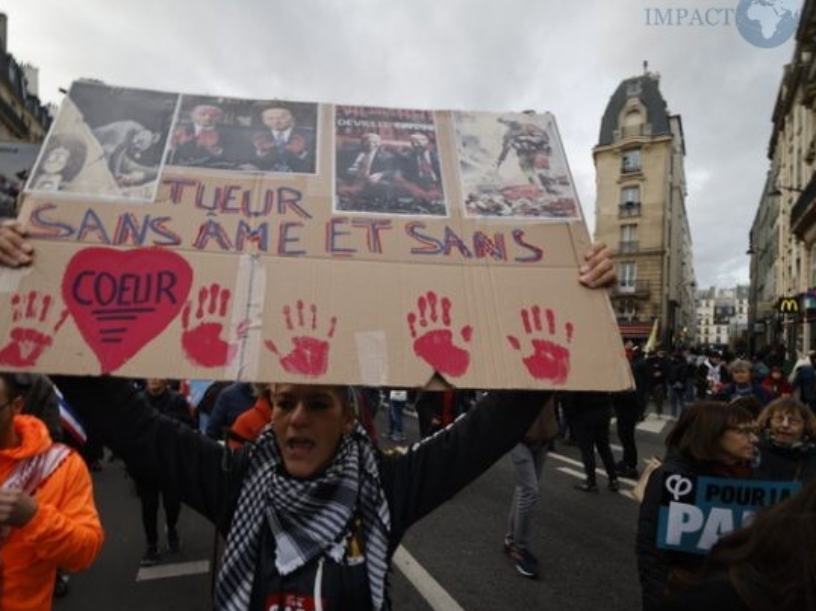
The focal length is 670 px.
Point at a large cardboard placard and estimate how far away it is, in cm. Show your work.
Pixel: (300, 250)
Edge pixels: (32, 236), (577, 259)
Size in pixels = √((577 - 32)² + (259 - 236)²) = 545 px
True size ≈ 93.3 cm
Depth = focal length × true size / size in pixels = 670 × 93.3 / 545 = 114.7 cm
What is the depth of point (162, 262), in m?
1.128
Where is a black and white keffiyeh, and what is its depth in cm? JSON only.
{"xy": [302, 539], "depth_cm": 120.9}
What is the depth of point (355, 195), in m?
1.227
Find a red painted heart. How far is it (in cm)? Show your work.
Pixel: (124, 298)
Edge pixels: (76, 325), (186, 262)
Size in pixels = √((186 - 76)² + (325 - 262)²) = 127 px
True size ≈ 20.8 cm
Depth = focal length × true size / size in pixels = 670 × 20.8 / 127 = 109.7 cm
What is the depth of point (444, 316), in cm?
111.5
